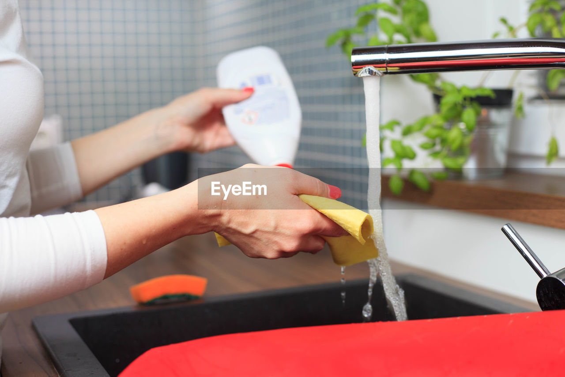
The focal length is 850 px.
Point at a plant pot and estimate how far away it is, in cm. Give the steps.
Position in the image: (489, 136)
Endpoints: (480, 178), (498, 89)
Apparent span = sqrt((498 - 480)^2 + (178 - 89)^2) = 91 px
Real span: about 12.5 cm
Distance = focal length * real span / apparent span = 850 * 12.5 / 91 = 116.8 cm
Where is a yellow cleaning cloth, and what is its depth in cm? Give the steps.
Position in the image: (347, 221)
Endpoints: (216, 234), (371, 239)
Apparent span = sqrt((371 - 216)^2 + (239 - 234)^2) = 155 px
Real span: about 14.8 cm
Distance = focal length * real span / apparent span = 850 * 14.8 / 155 = 81.2 cm
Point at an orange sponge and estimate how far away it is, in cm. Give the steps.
Position in the image: (169, 288)
Endpoints: (131, 293), (207, 283)
Apparent span = sqrt((207 - 131)^2 + (293 - 283)^2) = 77 px
Real span: about 9.4 cm
Distance = focal length * real span / apparent span = 850 * 9.4 / 77 = 103.8 cm
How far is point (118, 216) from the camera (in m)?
0.764
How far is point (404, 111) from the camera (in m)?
1.278
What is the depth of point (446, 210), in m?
1.160
